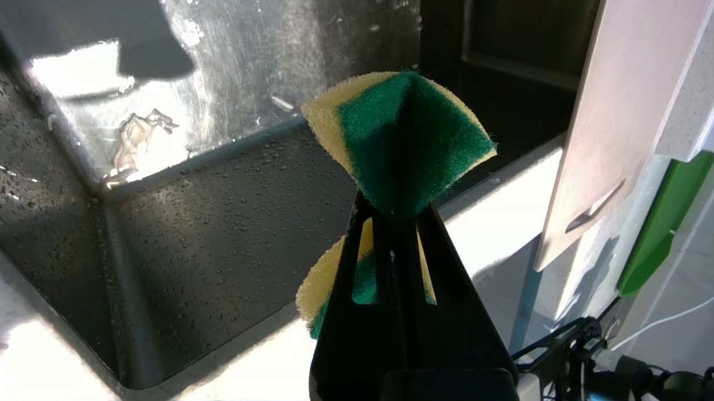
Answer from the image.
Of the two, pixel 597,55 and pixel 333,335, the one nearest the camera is pixel 333,335.
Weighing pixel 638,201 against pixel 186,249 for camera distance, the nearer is pixel 186,249.
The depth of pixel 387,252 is 10cm.
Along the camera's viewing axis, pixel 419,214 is 10cm out.
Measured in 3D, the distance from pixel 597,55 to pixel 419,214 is 28cm.
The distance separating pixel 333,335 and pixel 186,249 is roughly 22cm.
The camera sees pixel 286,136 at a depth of 39cm.
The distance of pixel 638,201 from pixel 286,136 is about 57cm.
